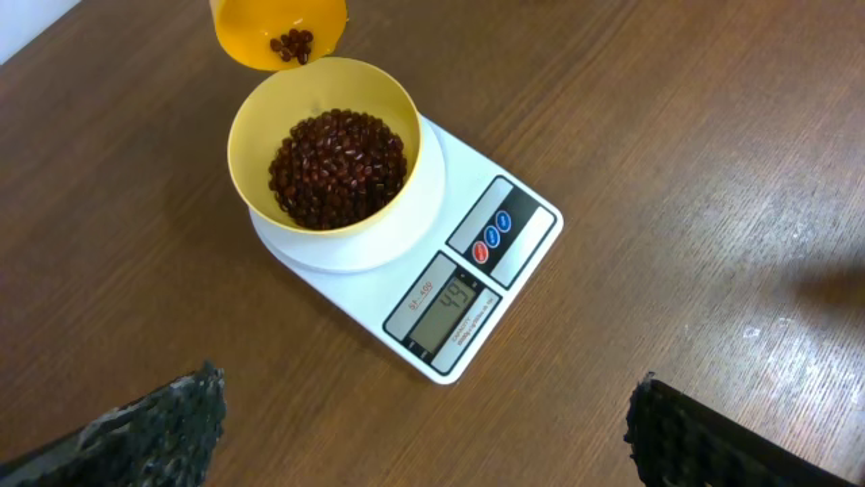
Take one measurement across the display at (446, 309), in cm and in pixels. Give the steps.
Actual size ≈ 5.1 cm
Edge pixels: (420, 344), (465, 284)
Size in the image = sqrt((465 - 420)^2 + (344 - 284)^2) = 75 px
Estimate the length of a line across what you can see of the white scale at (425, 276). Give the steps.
Actual size ≈ 15.2 cm
Edge pixels: (343, 309), (466, 145)
Size in the image = sqrt((466 - 343)^2 + (309 - 145)^2) = 205 px
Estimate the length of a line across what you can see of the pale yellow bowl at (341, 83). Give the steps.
Actual size ≈ 11.8 cm
Edge pixels: (229, 135), (418, 156)
Size in the image = sqrt((418 - 229)^2 + (156 - 135)^2) = 190 px
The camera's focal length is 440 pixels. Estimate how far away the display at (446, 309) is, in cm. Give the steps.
Depth = focal length * actual size / size in the image = 440 * 5.1 / 75 = 29.9 cm
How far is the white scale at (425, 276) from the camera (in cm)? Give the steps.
Depth = focal length * actual size / size in the image = 440 * 15.2 / 205 = 32.6 cm
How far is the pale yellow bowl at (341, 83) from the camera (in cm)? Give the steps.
Depth = focal length * actual size / size in the image = 440 * 11.8 / 190 = 27.3 cm
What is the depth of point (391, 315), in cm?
30.0
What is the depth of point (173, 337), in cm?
32.0
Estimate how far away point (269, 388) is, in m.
0.31
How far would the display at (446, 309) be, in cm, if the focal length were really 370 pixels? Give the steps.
Depth = focal length * actual size / size in the image = 370 * 5.1 / 75 = 25.2 cm
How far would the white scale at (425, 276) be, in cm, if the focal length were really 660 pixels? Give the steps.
Depth = focal length * actual size / size in the image = 660 * 15.2 / 205 = 48.9 cm
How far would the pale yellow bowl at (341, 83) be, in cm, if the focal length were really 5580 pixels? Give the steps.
Depth = focal length * actual size / size in the image = 5580 * 11.8 / 190 = 346.5 cm
